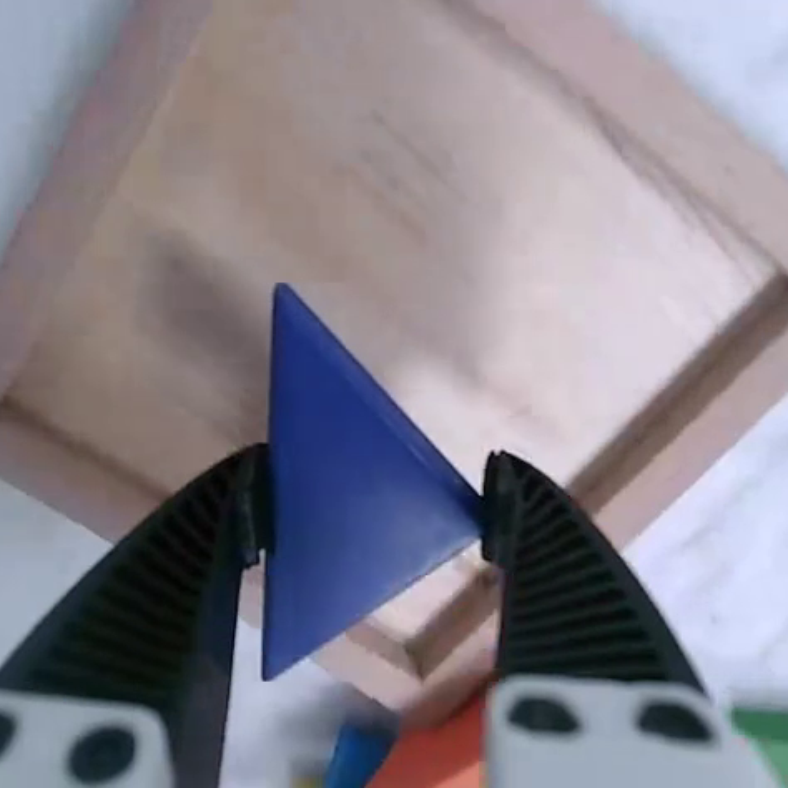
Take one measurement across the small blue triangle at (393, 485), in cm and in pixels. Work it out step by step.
Physical size ≈ 3.3 cm
Edge pixels: (272, 482), (472, 487)
Apparent size = sqrt((472 - 272)^2 + (487 - 482)^2) = 200 px
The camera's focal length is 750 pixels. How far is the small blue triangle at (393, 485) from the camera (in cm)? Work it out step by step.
Distance = focal length * physical size / apparent size = 750 * 3.3 / 200 = 12.4 cm
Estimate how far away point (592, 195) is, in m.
0.126
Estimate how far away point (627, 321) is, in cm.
13.6
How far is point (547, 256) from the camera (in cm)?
13.2
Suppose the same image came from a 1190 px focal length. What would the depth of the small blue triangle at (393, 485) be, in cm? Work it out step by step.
Distance = focal length * physical size / apparent size = 1190 * 3.3 / 200 = 19.6 cm
